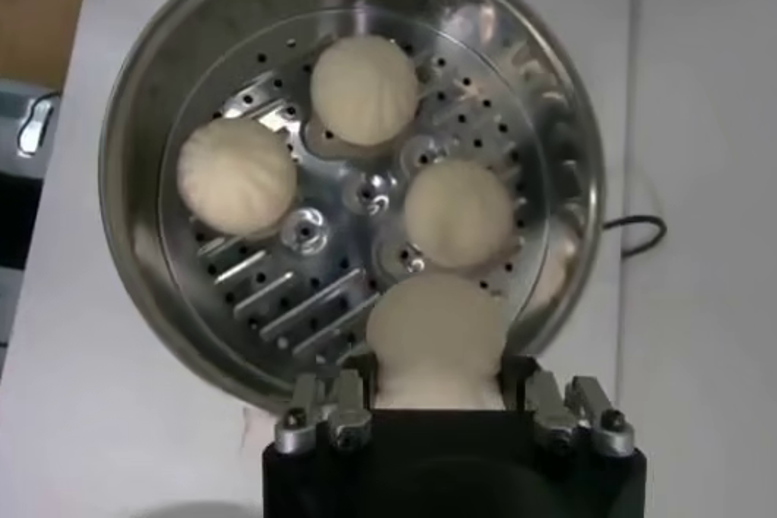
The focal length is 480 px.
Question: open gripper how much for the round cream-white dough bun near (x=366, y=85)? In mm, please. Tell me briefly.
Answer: For the round cream-white dough bun near (x=366, y=85), the width is 73 mm.

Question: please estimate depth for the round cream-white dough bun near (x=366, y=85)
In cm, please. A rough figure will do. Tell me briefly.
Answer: The distance between the lens and the round cream-white dough bun near (x=366, y=85) is 32 cm.

